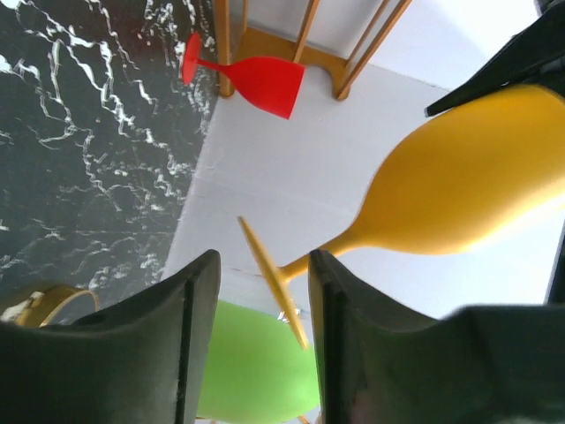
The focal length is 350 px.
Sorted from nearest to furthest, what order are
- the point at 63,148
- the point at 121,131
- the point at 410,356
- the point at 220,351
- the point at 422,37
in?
the point at 410,356 → the point at 220,351 → the point at 63,148 → the point at 121,131 → the point at 422,37

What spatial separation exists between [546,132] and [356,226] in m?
0.100

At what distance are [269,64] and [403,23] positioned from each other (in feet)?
1.268

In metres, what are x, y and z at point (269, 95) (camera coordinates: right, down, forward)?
(-0.019, -0.172, 0.500)

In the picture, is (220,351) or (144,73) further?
(144,73)

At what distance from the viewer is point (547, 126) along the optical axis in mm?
164

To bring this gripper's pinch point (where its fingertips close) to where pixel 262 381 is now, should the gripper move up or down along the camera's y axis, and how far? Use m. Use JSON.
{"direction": "down", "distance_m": 0.093}

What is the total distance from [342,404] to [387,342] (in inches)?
1.76

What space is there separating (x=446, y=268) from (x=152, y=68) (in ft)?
2.601

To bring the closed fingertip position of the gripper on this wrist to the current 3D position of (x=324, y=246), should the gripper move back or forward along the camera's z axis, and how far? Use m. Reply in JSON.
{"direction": "forward", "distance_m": 0.039}

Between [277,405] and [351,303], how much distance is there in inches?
7.29

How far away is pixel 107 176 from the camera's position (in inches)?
13.97

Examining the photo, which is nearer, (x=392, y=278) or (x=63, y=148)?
(x=63, y=148)

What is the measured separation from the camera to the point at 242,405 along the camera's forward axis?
0.739 ft

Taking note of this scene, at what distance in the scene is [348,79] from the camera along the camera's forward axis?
0.781 m

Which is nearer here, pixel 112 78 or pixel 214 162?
pixel 112 78

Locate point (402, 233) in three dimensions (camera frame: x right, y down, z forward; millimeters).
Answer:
(61, 9, 179)

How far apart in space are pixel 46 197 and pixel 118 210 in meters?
0.152

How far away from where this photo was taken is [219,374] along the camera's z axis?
221 millimetres

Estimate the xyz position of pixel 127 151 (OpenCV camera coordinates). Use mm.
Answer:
(-174, -71, 387)

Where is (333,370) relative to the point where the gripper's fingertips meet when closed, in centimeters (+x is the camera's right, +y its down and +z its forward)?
(2.2, 2.7, -5.3)

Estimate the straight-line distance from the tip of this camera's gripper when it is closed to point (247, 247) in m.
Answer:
0.690

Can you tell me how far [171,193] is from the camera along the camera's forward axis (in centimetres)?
64.0

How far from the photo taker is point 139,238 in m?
0.526

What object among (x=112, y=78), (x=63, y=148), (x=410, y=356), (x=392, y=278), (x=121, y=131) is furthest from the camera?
(x=392, y=278)

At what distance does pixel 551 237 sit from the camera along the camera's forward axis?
2.938 feet

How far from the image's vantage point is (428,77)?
86.5 cm
